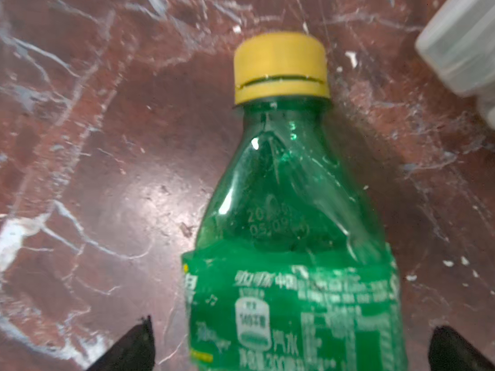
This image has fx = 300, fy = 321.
From the camera's view, does putting your hand on the left side of the whitish cap at <488, 30> and pushing move the whitish cap at <488, 30> toward the yellow cap at <280, 67>?
No
If a robot mixed up left and right and fetched what it thought was the left one of the whitish cap at <488, 30> and the green bottle at <296, 268> in this image, which would it bring, the whitish cap at <488, 30> or the green bottle at <296, 268>?
The whitish cap
